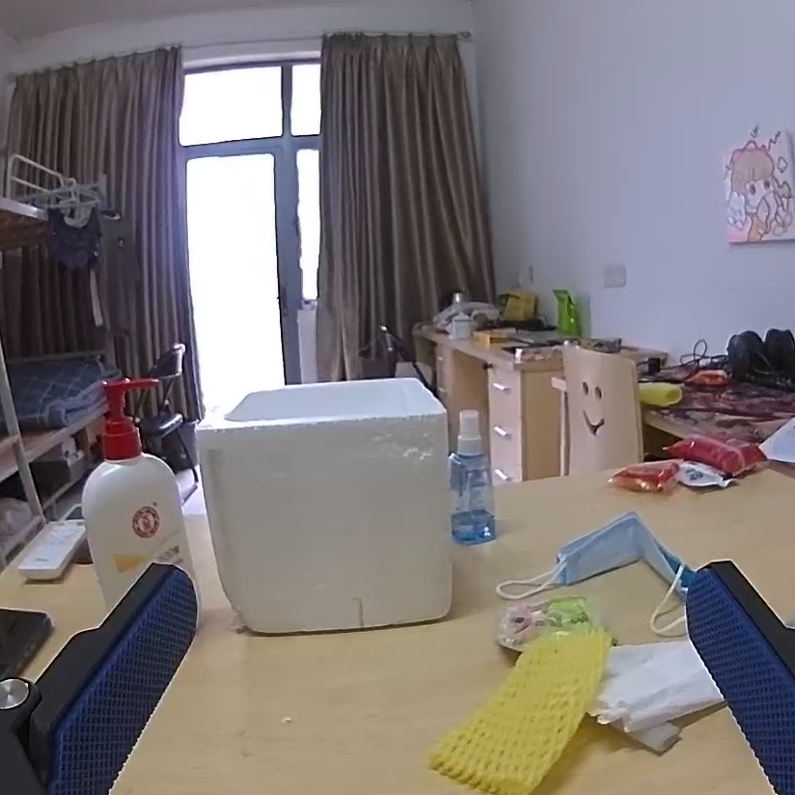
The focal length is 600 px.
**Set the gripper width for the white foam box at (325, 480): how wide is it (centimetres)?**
Looks like 16.9 centimetres.

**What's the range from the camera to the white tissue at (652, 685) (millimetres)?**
It's 300 millimetres away.

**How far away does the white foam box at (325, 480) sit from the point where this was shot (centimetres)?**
39.5 centimetres, roughly.

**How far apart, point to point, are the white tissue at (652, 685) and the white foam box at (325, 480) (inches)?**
Close to 9.8 inches.

